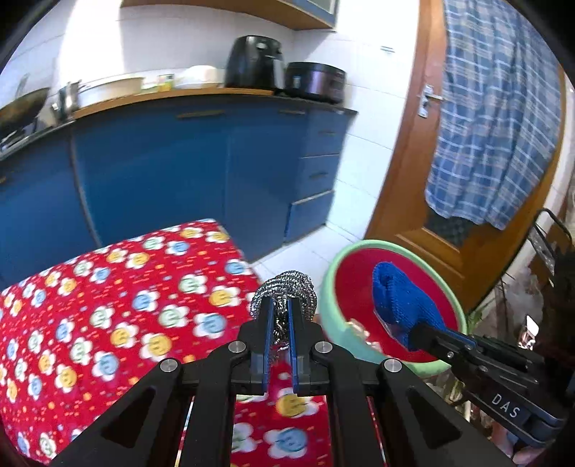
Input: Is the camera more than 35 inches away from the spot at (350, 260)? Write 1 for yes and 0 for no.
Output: 0
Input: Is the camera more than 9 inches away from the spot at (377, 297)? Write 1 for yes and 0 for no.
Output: 0
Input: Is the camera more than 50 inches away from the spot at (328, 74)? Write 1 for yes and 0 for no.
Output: 0
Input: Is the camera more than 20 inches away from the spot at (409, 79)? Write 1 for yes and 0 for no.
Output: 1
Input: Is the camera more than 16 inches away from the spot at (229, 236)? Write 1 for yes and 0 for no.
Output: 1
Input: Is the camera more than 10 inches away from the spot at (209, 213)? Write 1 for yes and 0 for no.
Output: 1
